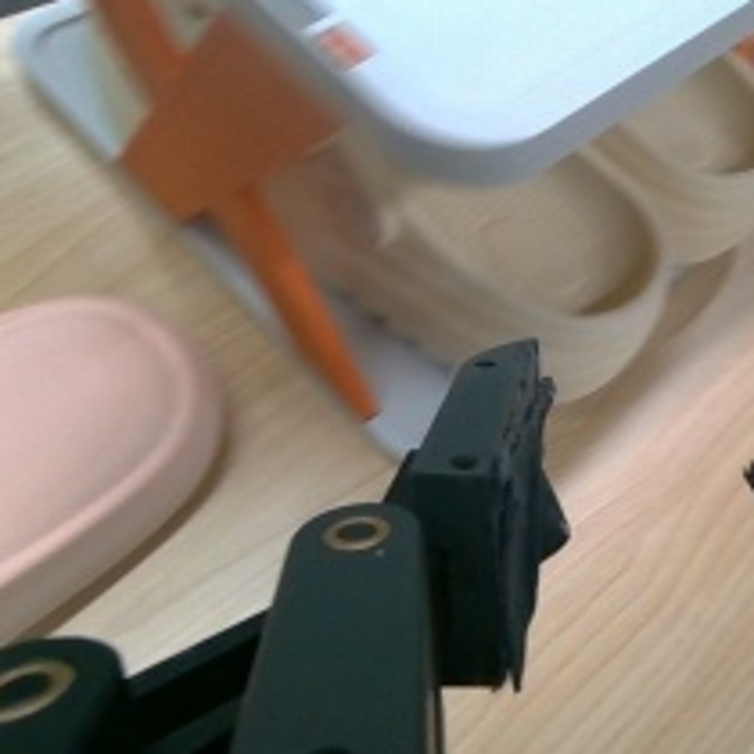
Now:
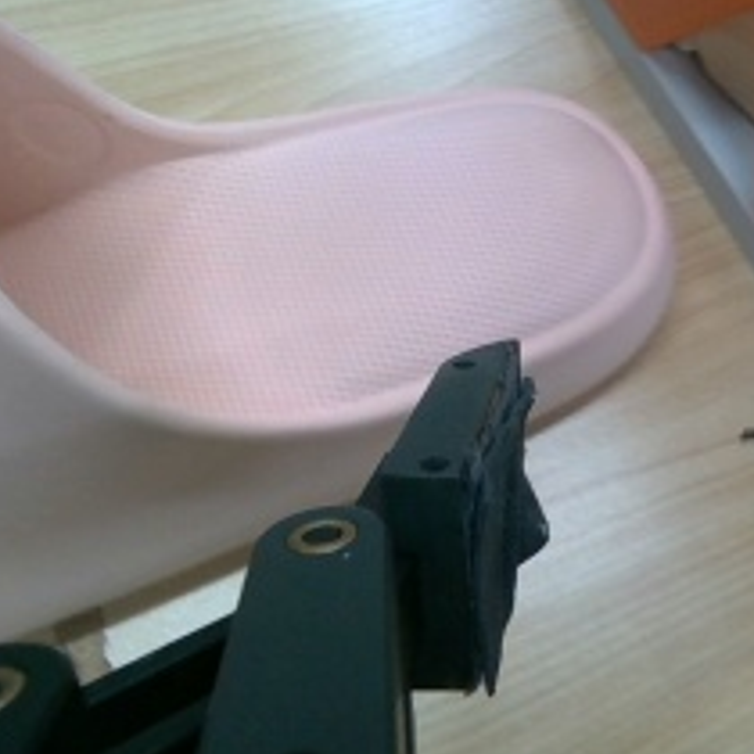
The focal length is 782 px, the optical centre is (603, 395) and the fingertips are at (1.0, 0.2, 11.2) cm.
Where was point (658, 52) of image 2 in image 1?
[192, 222]
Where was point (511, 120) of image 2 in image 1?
[47, 331]
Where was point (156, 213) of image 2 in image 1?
out of view
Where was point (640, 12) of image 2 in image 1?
[174, 191]
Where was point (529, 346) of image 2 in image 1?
[105, 498]
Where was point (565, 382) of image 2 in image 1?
[147, 516]
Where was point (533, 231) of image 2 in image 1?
[81, 416]
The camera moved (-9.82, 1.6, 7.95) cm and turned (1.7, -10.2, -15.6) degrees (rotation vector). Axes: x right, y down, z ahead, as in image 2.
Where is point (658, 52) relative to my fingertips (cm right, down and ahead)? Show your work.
In image 1: (192, 222)
Lens distortion: small
With the camera's turn undone = (192, 222) rotated by (-1.7, 10.2, 15.6) degrees = (409, 178)
Disparity in x = 409 − 658 = -249 px
Pixels from centre = 409 − 603 = -194 px
Depth = (focal length × move right − pixels from centre × move ahead) / disparity = (782 × (-9.82) − (-194) × 7.95) / (-249) = (-7679.24 − (-1542.3)) / (-249) = -6136.94 / (-249) = 24.6 cm
Right of the camera = (x − centre x) × depth / focal length = (658 − 603) × 24.6 / 782 = 1.7 cm
Down from the camera = (y − centre y) × depth / focal length = (52 − 395) × 24.6 / 782 = -10.8 cm
Offset = (right, down, depth) − fingertips = (1.7, -10.8, 24.6) − (1.0, 0.2, 11.2) = (0.7, -11.0, 13.4) cm
Between the fingers? no
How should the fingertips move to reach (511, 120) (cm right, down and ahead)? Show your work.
In image 1: (47, 331)
Lens distortion: small
With the camera's turn undone = (47, 331) rotated by (-1.7, 10.2, 15.6) degrees = (265, 244)
Disparity in x = 265 − 511 = -246 px
Pixels from centre = 265 − 603 = -338 px
Depth = (focal length × move right − pixels from centre × move ahead) / disparity = (782 × (-9.82) − (-338) × 7.95) / (-246) = (-7679.24 − (-2687.1)) / (-246) = -4992.14 / (-246) = 20.3 cm
Right of the camera = (x − centre x) × depth / focal length = (511 − 603) × 20.3 / 782 = -2.4 cm
Down from the camera = (y − centre y) × depth / focal length = (120 − 395) × 20.3 / 782 = -7.1 cm
Offset = (right, down, depth) − fingertips = (-2.4, -7.1, 20.3) − (1.0, 0.2, 11.2) = (-3.4, -7.3, 9.1) cm
Between the fingers? no
